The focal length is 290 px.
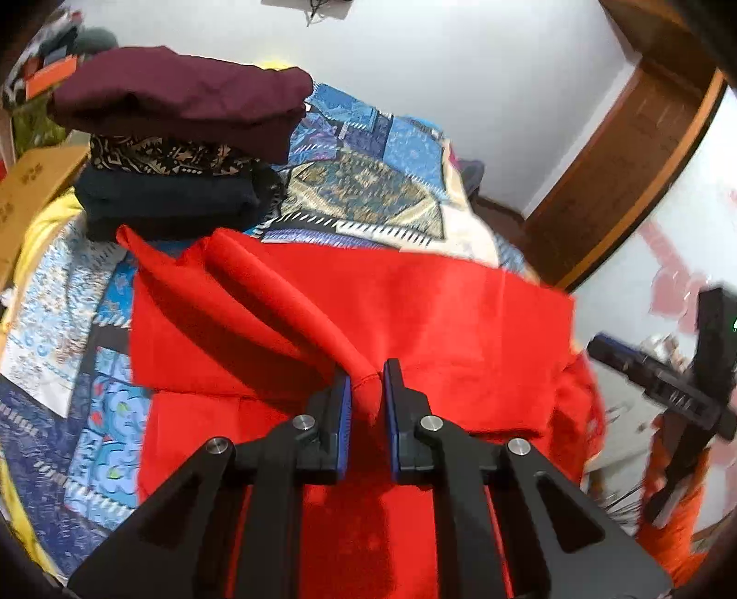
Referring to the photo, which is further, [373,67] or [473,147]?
[473,147]

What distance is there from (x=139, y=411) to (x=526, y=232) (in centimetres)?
242.7

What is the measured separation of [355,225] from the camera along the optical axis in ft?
1.125

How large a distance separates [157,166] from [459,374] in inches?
13.47

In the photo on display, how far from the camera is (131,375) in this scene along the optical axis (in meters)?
0.176

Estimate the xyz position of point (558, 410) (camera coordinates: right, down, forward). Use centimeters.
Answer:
(17.6, 10.3, 20.5)

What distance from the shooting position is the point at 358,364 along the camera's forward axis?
0.119m

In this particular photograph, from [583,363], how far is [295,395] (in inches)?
11.85

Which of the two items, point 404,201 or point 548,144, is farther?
point 548,144

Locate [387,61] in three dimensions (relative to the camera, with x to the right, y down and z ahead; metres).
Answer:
(0.094, -1.152, 1.010)

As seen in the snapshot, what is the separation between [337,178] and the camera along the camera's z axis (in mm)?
373

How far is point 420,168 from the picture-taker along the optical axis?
2.227 ft

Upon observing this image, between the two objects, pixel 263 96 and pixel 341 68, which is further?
pixel 341 68

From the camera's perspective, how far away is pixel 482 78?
1.099 metres

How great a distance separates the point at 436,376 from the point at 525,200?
2290mm

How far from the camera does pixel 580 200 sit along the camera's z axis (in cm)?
148.8

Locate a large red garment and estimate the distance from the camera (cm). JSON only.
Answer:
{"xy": [438, 313], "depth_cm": 22.4}

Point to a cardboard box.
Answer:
(31,193)

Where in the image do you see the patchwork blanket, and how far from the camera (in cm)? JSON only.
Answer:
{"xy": [368, 193], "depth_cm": 37.9}

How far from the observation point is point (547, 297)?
295mm
